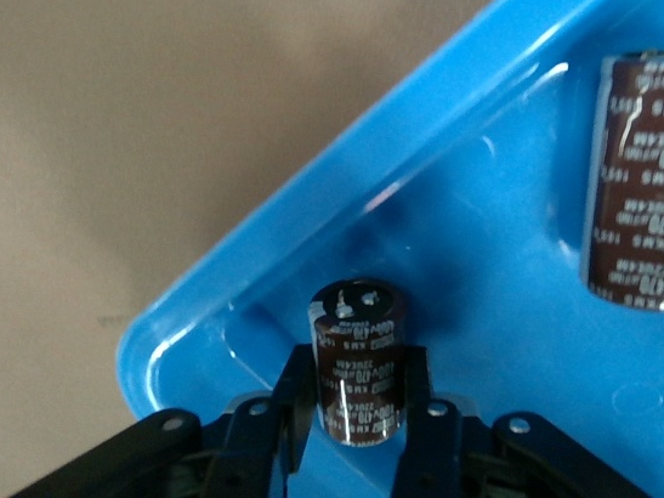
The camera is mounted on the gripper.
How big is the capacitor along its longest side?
Approximately 0.051 m.
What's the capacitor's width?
Approximately 0.026 m.
